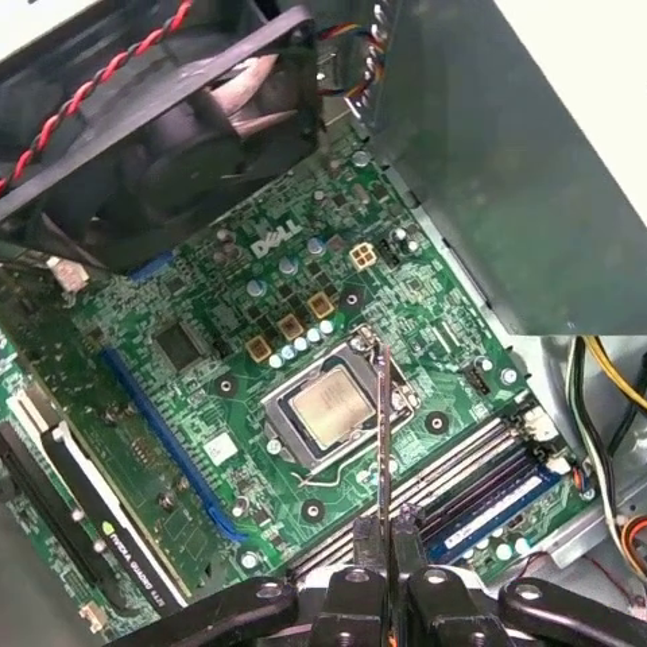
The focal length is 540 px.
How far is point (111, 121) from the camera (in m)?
0.120
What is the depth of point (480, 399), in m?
0.270
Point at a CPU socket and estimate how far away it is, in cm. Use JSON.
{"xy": [322, 414], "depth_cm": 25.9}
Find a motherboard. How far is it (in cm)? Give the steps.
Position in the image: (173, 417)
Opposite edges: (8, 501), (488, 327)
Apparent size = √((488 - 8)² + (501 - 327)²) = 511 px
Physical size ≈ 25.0 cm
Depth = focal length × physical size / apparent size = 540 × 25.0 / 511 = 26.4 cm
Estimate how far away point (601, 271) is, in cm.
16.1
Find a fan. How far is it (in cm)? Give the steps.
Position in the image: (202, 127)
Opposite edges: (21, 246), (314, 45)
Apparent size = √((314 - 21)² + (246 - 45)²) = 355 px
Physical size ≈ 9.1 cm
Depth = focal length × physical size / apparent size = 540 × 9.1 / 355 = 13.8 cm
